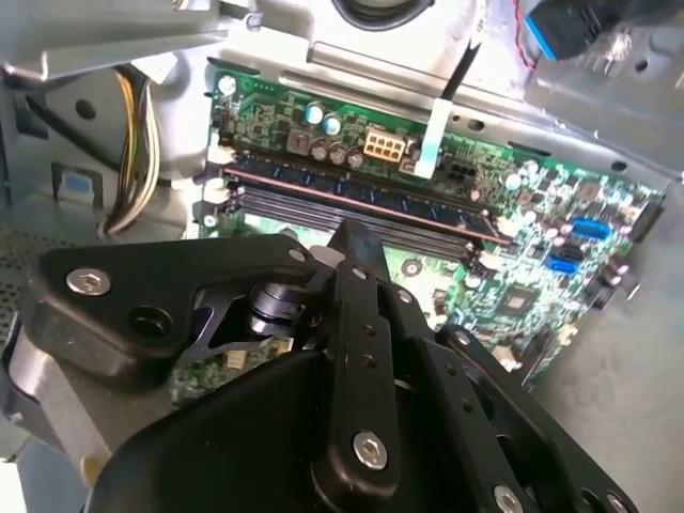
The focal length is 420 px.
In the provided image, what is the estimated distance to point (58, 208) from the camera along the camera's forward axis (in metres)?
0.229

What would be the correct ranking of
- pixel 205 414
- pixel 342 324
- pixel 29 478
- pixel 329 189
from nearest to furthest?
pixel 205 414 < pixel 342 324 < pixel 29 478 < pixel 329 189

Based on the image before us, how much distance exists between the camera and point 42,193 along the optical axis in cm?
23.6

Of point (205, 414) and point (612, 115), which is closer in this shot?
point (205, 414)

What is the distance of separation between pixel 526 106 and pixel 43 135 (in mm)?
253

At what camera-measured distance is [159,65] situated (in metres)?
0.174

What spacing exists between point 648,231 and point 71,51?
0.889ft

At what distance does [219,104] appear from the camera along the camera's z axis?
20.3 cm

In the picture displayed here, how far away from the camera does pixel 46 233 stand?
0.684 ft

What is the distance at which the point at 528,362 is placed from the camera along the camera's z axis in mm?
282

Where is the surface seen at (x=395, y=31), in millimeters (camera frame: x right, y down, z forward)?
(26, -107, 199)

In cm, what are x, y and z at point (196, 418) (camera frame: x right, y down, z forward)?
(-2.2, 2.4, 6.2)

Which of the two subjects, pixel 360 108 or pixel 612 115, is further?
pixel 360 108

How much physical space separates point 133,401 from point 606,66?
0.592 ft

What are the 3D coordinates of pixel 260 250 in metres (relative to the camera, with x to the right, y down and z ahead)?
(-0.020, -0.001, 0.104)

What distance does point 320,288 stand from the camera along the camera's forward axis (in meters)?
0.113

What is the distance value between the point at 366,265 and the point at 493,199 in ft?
0.409

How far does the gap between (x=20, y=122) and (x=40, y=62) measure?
0.185 meters

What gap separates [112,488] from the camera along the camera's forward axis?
50 mm

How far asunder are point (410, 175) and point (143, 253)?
162mm

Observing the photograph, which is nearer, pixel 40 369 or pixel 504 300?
pixel 40 369

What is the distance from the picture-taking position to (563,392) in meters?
0.276

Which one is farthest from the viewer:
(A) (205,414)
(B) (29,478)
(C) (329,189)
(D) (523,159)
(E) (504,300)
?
(E) (504,300)
